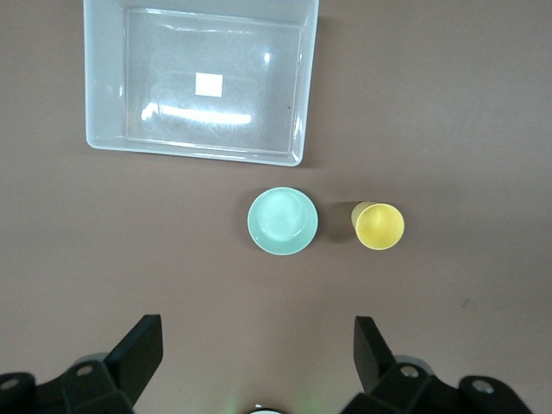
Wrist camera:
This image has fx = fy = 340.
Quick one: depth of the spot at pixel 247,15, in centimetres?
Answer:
53.7
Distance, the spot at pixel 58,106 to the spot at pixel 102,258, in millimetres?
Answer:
280
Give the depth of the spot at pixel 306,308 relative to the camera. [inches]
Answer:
25.7
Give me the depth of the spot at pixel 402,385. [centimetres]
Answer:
9.8
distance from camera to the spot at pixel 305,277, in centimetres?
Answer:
64.1
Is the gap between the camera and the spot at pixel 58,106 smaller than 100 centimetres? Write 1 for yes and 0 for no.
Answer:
1
